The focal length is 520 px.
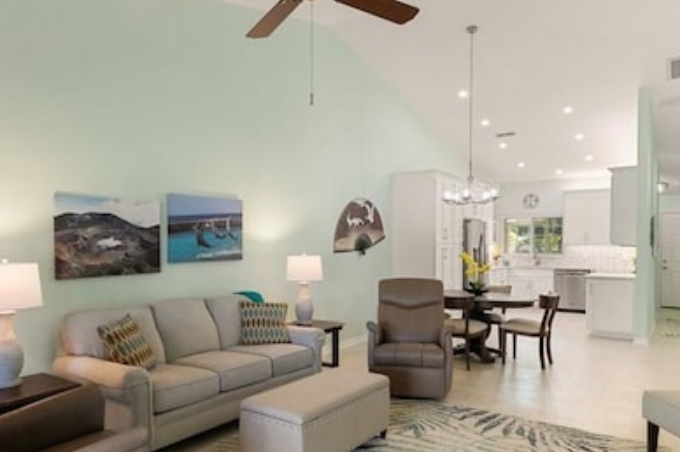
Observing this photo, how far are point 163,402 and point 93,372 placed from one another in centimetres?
48

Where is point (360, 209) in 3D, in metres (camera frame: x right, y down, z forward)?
(0.24, -0.21, 7.04)

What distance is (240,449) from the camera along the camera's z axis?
3.21 meters

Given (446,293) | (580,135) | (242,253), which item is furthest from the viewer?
(580,135)

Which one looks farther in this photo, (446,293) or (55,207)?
(446,293)

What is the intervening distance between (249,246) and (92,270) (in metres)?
1.79

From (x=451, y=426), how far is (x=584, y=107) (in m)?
5.70

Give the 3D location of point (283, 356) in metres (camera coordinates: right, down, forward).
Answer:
(-0.48, 1.08, 4.23)

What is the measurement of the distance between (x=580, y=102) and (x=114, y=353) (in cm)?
702

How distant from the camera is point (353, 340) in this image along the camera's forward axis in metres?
6.76

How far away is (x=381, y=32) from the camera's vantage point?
6.51m

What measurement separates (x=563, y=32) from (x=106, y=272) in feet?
17.9

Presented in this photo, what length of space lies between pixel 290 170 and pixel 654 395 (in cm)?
388

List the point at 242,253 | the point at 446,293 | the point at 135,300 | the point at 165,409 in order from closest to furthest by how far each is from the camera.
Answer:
the point at 165,409 < the point at 135,300 < the point at 242,253 < the point at 446,293

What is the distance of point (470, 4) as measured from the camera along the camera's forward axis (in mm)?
5834

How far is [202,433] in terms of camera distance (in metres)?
3.70

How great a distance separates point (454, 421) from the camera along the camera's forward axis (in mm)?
4074

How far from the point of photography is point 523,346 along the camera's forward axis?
23.5 ft

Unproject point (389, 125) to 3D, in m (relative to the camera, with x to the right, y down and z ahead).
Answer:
(0.68, -1.43, 7.71)

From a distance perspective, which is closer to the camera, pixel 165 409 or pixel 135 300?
pixel 165 409

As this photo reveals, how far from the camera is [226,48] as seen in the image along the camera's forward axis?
199 inches

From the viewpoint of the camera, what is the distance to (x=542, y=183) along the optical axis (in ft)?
38.1

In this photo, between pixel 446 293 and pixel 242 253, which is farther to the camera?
pixel 446 293
